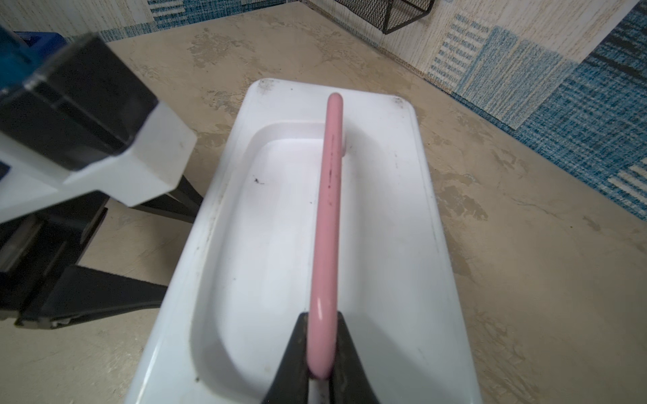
Q1. Which way is the white lid at (273, 244) from the fingertips, left or right, and how far in millimetres? Roughly is fine.
A1. 24mm to the left

Q2. How should the TCP move vertically in its camera image, up or down, to point straight at the white lid at (273, 244)?
A2. up

Q3. how far is the white lid at (273, 244) in front of gripper along the direction its pointing
Use millimetres. Roughly is fine.
A3. around 39mm

